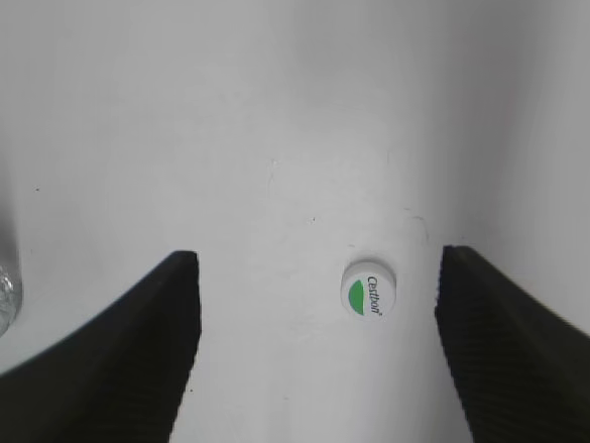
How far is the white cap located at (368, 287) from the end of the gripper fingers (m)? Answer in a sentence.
The straight-line distance between the gripper tips and the white cap located at (368, 287) is 0.165 meters.
